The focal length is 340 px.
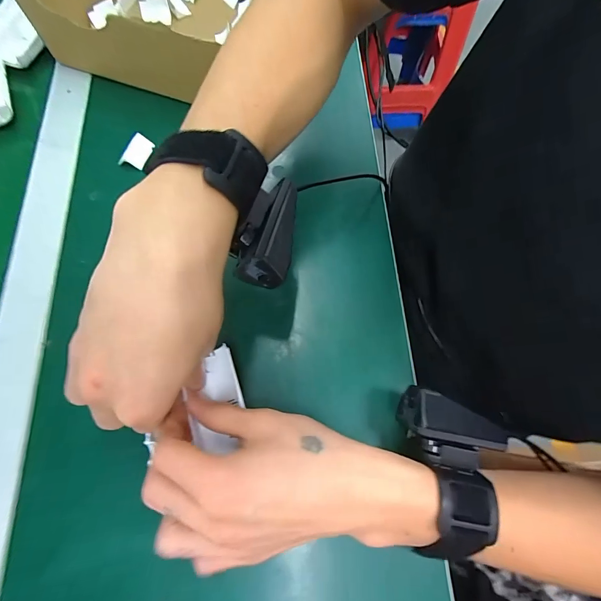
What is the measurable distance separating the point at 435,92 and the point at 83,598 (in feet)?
4.125

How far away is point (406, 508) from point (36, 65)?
1.768 feet

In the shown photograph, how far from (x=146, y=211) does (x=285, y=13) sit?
0.158m

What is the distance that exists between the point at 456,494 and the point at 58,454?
0.277m

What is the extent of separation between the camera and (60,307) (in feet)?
0.957

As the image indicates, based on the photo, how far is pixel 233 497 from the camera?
0.178 m

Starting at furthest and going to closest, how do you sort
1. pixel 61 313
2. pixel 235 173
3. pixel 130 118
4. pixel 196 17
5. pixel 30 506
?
pixel 196 17, pixel 130 118, pixel 61 313, pixel 30 506, pixel 235 173

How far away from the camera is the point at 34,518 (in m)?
0.239

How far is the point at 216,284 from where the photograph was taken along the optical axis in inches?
6.82

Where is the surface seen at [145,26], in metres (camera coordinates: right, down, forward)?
(-0.132, -0.234, 0.294)

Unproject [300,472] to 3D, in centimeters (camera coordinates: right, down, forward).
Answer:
(0.0, 9.4, 18.9)

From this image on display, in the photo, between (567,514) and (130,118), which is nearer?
(567,514)

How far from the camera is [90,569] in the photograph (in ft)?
0.754

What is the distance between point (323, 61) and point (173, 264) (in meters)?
0.166

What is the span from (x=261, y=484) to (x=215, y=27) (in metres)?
0.489

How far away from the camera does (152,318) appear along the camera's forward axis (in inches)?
6.26

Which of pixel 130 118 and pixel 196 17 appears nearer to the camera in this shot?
pixel 130 118

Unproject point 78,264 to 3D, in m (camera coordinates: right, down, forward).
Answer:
(-0.195, -0.031, 0.303)

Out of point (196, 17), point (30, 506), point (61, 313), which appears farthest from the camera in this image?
point (196, 17)

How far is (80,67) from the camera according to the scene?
0.369 m

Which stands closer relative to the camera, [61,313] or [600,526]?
[600,526]

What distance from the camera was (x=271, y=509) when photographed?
183 millimetres

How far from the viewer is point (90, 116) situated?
356mm
